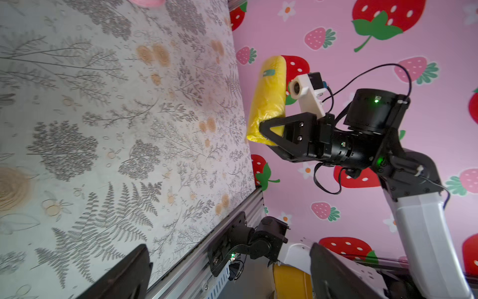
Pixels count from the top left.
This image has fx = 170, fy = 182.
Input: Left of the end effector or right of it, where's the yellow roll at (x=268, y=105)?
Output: right
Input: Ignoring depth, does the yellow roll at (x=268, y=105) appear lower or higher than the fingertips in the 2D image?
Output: higher
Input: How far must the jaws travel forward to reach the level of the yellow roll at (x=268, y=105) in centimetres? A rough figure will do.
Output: 20 cm
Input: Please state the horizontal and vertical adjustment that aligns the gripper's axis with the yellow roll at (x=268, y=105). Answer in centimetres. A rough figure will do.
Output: 5 cm right, 4 cm up
